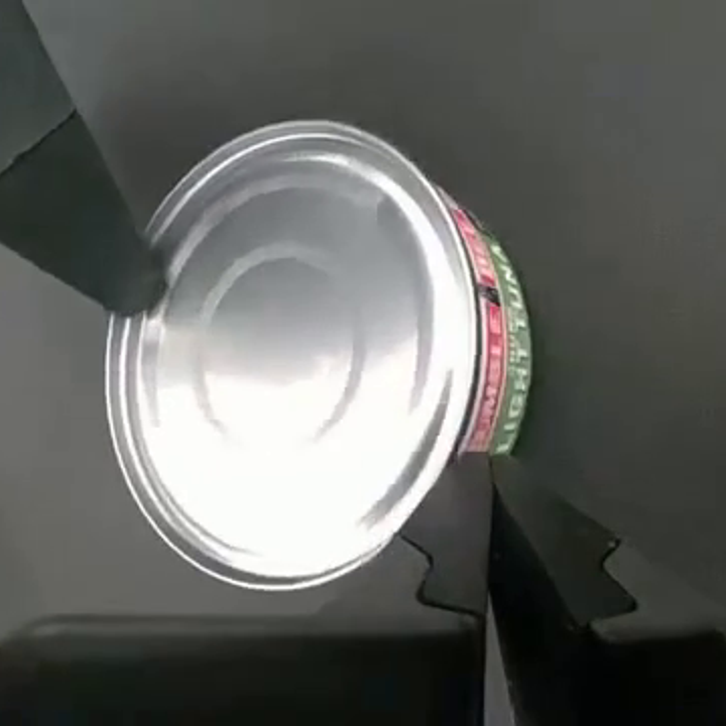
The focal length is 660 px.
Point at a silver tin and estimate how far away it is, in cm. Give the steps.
Position in the image: (293, 374)
Edges: (292, 124), (292, 587)
Apparent span = 587 - 124 = 463 px
Actual span ≈ 8.1 cm
Depth = focal length · actual span / apparent span = 660 · 8.1 / 463 = 11.5 cm
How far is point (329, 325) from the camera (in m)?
0.116
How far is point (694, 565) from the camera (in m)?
0.115
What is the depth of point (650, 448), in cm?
12.0
